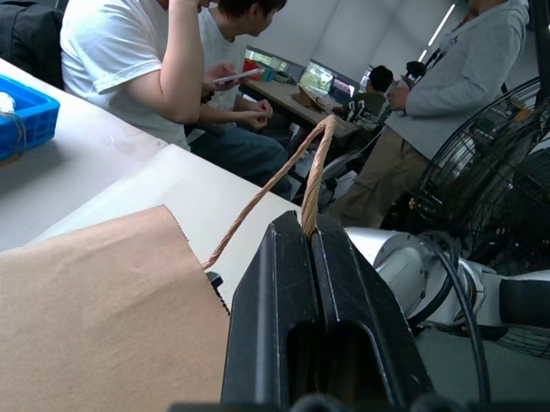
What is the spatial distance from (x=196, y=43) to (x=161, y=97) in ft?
0.452

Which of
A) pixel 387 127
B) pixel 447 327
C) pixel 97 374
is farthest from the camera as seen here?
pixel 387 127

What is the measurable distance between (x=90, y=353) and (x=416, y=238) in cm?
24.5

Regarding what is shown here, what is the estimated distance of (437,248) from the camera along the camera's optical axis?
10.91 inches

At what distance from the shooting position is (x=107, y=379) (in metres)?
0.121

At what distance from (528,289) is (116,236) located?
13.38 inches

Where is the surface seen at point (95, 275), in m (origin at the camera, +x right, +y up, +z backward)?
(-0.073, -0.028, -0.141)

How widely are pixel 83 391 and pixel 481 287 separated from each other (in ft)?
1.052

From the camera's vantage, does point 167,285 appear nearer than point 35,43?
Yes

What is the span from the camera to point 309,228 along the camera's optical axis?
8.1 cm

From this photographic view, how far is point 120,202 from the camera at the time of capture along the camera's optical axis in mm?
448

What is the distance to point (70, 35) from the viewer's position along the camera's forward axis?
0.731 metres

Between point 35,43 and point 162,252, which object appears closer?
point 162,252

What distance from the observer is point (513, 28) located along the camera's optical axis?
3.242 feet

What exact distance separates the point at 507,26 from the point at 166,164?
103.5 cm

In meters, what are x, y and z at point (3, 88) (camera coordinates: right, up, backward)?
(-0.356, 0.155, -0.450)

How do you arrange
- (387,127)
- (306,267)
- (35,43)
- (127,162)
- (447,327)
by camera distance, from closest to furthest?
(306,267), (447,327), (127,162), (35,43), (387,127)

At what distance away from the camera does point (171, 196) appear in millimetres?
510

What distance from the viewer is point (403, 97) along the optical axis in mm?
1223

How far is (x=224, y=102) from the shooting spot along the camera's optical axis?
1.248m

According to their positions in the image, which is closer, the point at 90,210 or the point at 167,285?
the point at 167,285

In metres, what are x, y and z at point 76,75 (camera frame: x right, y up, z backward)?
(-0.442, 0.293, -0.769)

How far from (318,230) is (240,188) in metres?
0.561
